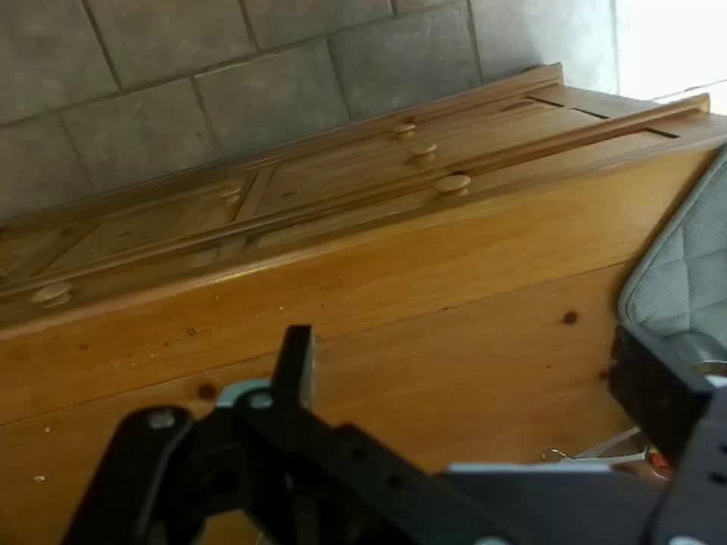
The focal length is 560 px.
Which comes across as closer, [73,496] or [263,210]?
[73,496]

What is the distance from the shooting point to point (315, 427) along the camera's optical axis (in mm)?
101

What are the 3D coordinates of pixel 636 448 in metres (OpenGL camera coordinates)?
(0.269, -0.174, -0.550)

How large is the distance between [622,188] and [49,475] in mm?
594

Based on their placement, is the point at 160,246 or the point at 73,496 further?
the point at 160,246

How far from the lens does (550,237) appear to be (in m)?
0.474

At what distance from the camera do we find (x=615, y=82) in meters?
1.300

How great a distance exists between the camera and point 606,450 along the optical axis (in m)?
0.543

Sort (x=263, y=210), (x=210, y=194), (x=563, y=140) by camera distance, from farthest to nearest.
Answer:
(x=210, y=194) → (x=263, y=210) → (x=563, y=140)

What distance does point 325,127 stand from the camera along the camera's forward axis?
128.1cm

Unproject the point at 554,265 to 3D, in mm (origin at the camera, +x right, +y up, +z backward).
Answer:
(167, 6, -485)

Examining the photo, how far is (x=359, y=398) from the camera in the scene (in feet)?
1.737

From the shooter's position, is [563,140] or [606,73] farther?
[606,73]

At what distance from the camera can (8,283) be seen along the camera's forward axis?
77.7 centimetres

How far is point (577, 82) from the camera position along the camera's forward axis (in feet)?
4.237

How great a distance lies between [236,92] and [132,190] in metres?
0.322

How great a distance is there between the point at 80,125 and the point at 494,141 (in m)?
0.933

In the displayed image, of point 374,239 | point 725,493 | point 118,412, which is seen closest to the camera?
point 725,493

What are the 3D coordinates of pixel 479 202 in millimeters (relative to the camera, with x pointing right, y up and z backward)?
(98, 59, -467)

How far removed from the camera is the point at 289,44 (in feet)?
3.957

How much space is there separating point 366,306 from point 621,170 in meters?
0.239

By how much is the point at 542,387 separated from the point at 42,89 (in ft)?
3.992

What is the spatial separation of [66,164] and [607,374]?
1.232 metres
